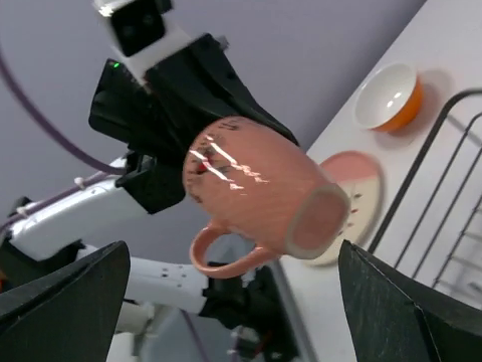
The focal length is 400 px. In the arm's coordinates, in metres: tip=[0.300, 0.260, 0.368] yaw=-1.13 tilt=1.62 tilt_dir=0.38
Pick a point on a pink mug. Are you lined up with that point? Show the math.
Pink mug: pixel (264, 192)
Where the gripper would land if lowered straight down: right of the image
Gap right in the image ~ -0.011 m
Gap up in the image ~ 0.055 m
Image right, in the arm's axes = (cos(yaw), sin(yaw)) = (cos(-1.13), sin(-1.13)) = (0.427, -0.904)
Image up, in the arm's axes = (-sin(yaw), cos(yaw)) = (0.904, 0.427)
Move = gap right * image right + gap up * image up = -0.011 * (0.427, -0.904) + 0.055 * (0.904, 0.427) = (0.045, 0.033) m
New position = tip + move = (0.300, 0.260) + (0.045, 0.033) = (0.345, 0.293) m
Distance to move = sqrt(0.045**2 + 0.033**2) = 0.056 m
Lined up (within 0.02 m)? 0.056 >= 0.02, so no
